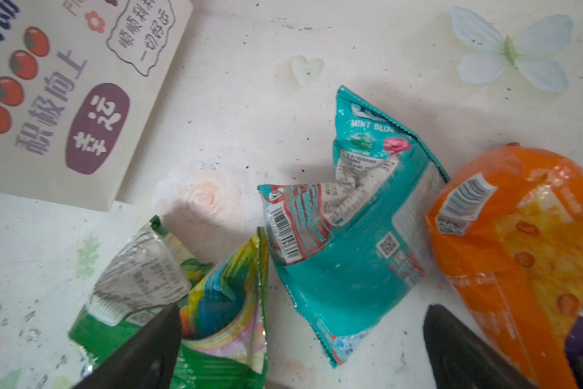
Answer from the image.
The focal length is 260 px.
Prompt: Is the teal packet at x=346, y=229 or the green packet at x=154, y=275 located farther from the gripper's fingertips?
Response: green packet

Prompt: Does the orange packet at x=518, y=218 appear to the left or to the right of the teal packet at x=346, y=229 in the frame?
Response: right

